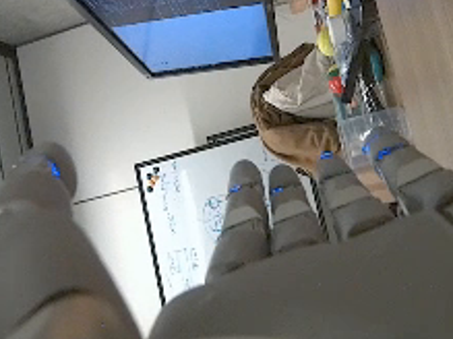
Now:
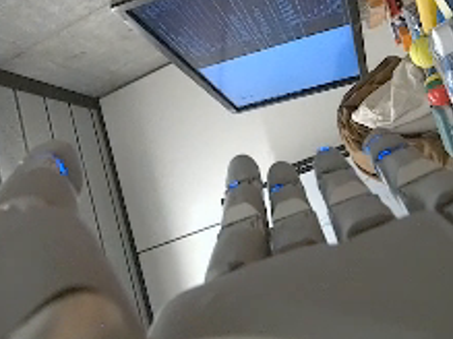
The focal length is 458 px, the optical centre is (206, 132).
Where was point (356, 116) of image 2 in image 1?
[267, 96]
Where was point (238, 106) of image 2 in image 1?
[153, 72]
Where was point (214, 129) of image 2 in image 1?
[133, 94]
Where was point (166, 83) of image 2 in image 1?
[89, 40]
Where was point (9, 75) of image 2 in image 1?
out of view
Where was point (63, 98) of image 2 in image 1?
out of view
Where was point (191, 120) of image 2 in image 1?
[110, 82]
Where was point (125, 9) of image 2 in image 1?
out of view
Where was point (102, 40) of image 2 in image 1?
out of view
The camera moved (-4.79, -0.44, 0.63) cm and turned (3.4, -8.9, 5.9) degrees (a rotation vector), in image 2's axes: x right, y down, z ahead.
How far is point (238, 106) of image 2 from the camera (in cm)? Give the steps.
Match in image 1: (153, 72)
Lens distortion: small
With the camera's turn undone = (153, 72) rotated by (-3.4, 8.9, -5.9) degrees = (220, 102)
Shift in x = 220 − 238 = -18 px
Pixels from centre = 220 − 206 = 14 px
Depth = (focal length × move right − pixels from centre × move ahead) ÷ shift = (458 × (-4.79) − 14 × 0.63) ÷ (-18) = (-2193.82 − 8.82) ÷ (-18) = -2202.64 ÷ (-18) = 122.4 cm
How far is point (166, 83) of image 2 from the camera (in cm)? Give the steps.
Match in image 1: (89, 40)
Lens distortion: small, but non-square pixels can throw off triangulation
Estimated depth ≈ 257.6 cm
